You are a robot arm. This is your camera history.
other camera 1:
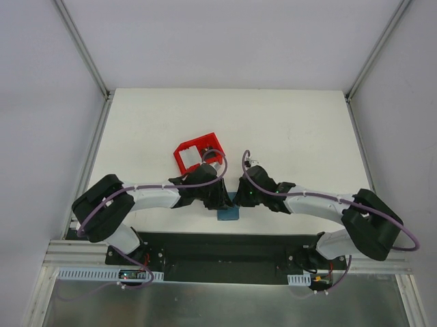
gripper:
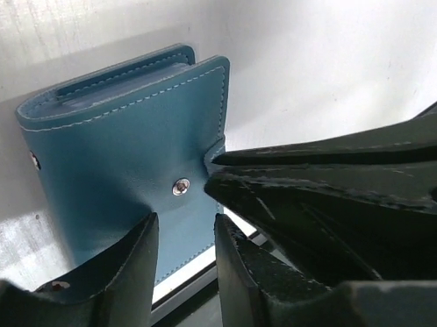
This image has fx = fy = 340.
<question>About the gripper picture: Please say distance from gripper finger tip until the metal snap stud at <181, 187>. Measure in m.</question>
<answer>0.016 m</answer>
